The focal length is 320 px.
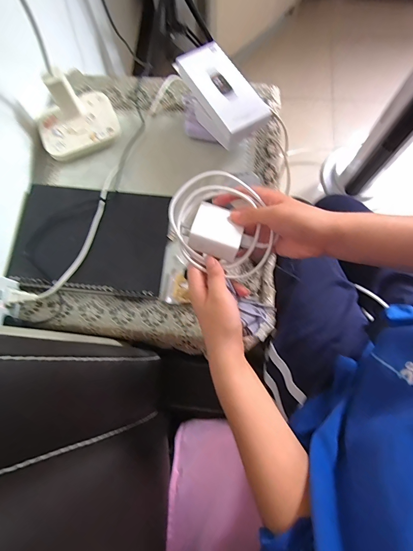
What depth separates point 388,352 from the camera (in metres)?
0.337

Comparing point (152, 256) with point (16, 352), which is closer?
point (16, 352)

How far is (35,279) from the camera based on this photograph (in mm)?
522

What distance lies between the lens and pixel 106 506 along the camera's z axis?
334mm

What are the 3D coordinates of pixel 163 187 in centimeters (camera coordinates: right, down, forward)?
(-7.8, -15.7, 56.9)

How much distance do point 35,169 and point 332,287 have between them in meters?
0.558

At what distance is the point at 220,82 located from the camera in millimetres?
510

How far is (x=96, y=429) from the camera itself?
1.183 ft

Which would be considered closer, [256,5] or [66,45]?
[66,45]

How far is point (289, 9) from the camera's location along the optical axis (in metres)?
1.215

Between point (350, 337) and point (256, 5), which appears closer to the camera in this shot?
point (350, 337)

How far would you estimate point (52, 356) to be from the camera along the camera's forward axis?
0.292 m

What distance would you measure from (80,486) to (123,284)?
0.921 feet

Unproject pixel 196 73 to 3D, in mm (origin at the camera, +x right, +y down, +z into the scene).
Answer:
(-17, -324, 510)

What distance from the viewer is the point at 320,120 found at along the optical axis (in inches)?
43.98

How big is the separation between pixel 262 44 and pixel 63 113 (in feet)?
3.601

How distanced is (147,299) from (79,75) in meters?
0.492

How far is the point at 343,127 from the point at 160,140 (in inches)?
33.72

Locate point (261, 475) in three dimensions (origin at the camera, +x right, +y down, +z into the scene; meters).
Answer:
(0.052, 0.190, 0.303)

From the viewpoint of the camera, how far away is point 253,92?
1.644 ft

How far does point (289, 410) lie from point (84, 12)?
37.11 inches

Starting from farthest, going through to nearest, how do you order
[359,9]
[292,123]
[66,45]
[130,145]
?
1. [359,9]
2. [292,123]
3. [66,45]
4. [130,145]

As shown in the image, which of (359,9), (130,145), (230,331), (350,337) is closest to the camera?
(230,331)
